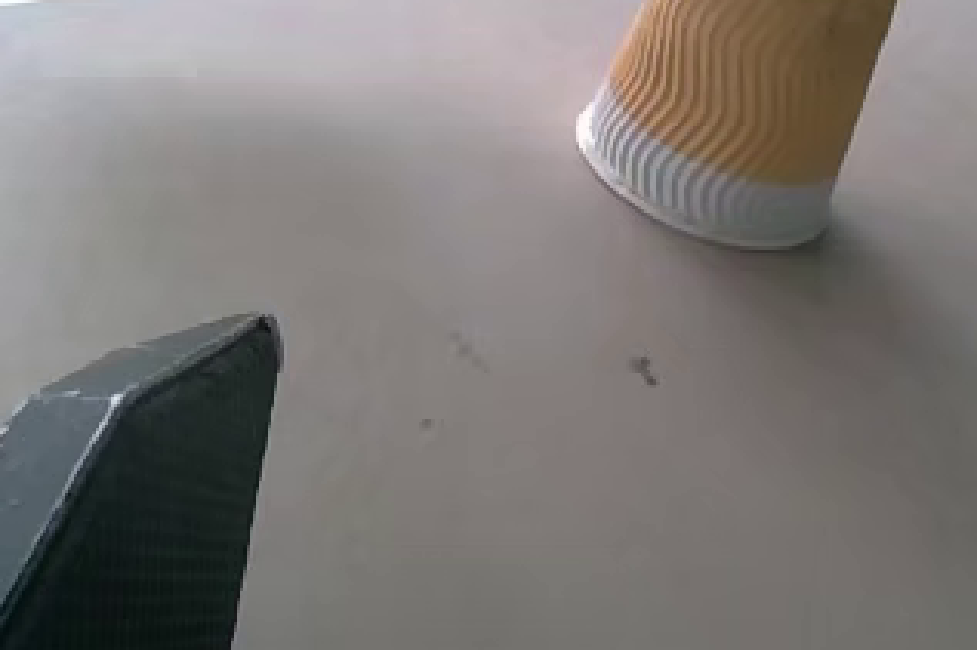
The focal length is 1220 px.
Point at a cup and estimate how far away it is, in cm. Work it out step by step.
Location: (719, 121)
Opposite edges: (645, 4), (863, 88)
Apparent size = sqrt((863 - 645)**2 + (88 - 4)**2) = 234 px
True size ~ 5.8 cm
Distance from the camera = focal length * true size / apparent size = 1220 * 5.8 / 234 = 30.2 cm
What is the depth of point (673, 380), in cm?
25.6
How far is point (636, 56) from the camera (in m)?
0.307
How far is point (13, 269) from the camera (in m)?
0.215
